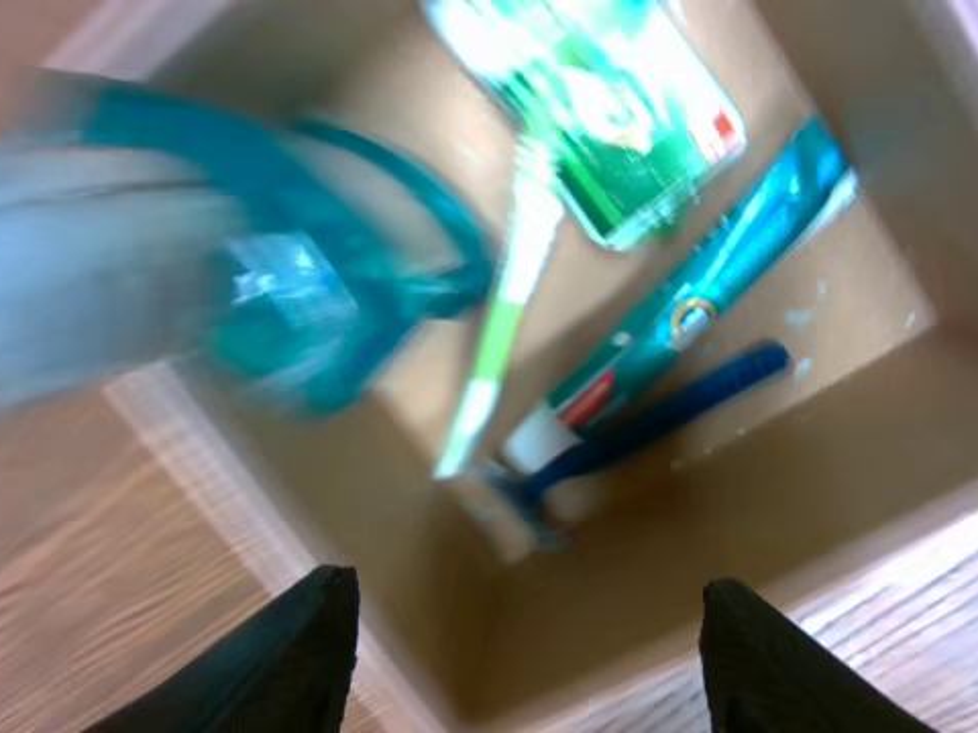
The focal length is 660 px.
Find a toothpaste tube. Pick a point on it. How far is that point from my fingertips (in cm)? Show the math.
Where the fingertips would meet: pixel (519, 602), depth ~ 9.5 cm
Toothpaste tube: pixel (801, 192), depth ~ 21.2 cm
Forward = object depth - fingertip depth = 21.2 - 9.5 = 11.7 cm
Right of the fingertips ~ 9.0 cm
Down from the fingertips ~ -9.0 cm
Straight-line distance = sqrt(forward**2 + right**2 + down**2) = sqrt(11.7**2 + 9.0**2 + (-9.0)**2) = 17.3 cm
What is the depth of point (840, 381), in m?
0.23
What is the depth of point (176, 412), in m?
0.16
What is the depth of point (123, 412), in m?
0.27
